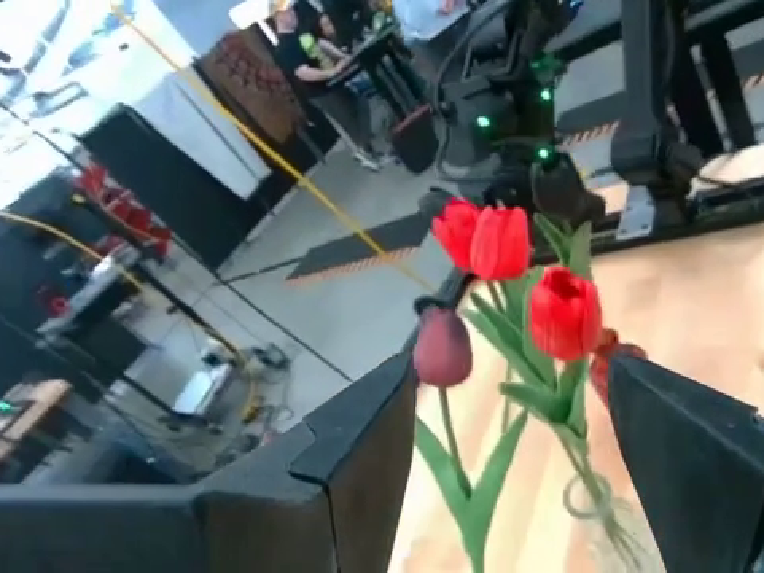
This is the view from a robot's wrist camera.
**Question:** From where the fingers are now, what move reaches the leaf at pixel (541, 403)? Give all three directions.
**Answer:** Measured from the fingertips in the gripper frame, the leaf at pixel (541, 403) lies 34 millimetres to the right, 97 millimetres down and 146 millimetres forward.

